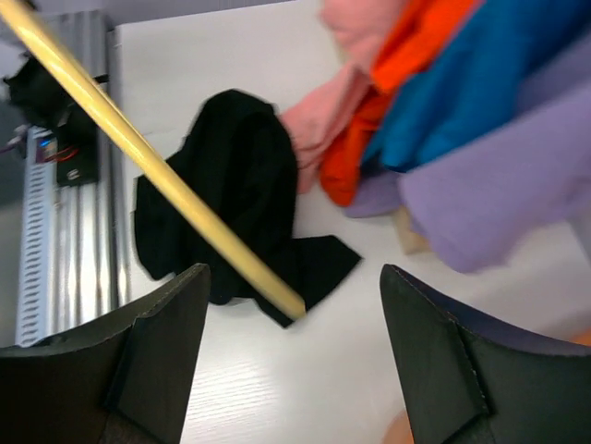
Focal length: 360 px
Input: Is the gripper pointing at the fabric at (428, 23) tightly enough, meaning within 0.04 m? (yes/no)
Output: No
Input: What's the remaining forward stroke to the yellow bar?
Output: 0.117 m
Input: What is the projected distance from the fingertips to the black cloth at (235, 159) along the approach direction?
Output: 0.298 m
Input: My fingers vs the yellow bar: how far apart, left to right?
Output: Left 0.139 m
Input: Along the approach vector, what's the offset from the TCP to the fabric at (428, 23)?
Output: 0.183 m
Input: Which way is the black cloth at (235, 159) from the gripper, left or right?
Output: Left
